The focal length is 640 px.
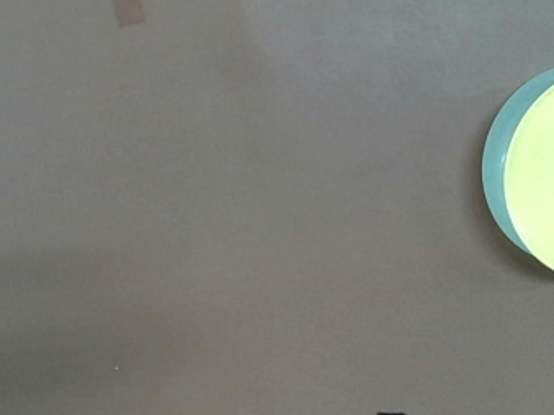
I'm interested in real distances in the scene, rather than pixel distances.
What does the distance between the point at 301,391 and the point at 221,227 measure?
6.61 inches

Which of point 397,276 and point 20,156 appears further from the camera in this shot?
point 397,276

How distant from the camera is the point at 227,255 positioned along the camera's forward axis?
56.0 centimetres

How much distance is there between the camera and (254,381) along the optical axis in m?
0.579

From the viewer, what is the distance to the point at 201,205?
55.2 cm

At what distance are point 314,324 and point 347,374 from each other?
57 millimetres

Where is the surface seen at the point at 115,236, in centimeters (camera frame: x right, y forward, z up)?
(-14.2, 54.8, -2.5)

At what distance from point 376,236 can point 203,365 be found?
0.194 meters

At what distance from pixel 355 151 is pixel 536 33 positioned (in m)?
0.187

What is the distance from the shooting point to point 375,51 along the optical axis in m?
0.548

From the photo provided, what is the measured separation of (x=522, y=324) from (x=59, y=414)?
0.429 meters

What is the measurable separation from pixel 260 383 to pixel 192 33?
0.316m

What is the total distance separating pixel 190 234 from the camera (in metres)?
0.554

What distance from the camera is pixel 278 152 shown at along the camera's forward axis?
0.552 m

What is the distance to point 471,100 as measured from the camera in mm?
564

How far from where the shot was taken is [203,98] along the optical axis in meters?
0.539

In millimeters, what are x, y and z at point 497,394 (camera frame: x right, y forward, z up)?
(202, 604, -172)

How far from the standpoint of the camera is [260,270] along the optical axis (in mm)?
565

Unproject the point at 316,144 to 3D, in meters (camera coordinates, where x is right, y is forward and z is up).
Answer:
(0.033, 0.554, 0.055)

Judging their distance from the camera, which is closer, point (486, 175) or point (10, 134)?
point (10, 134)

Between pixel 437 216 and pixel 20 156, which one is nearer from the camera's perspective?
pixel 20 156
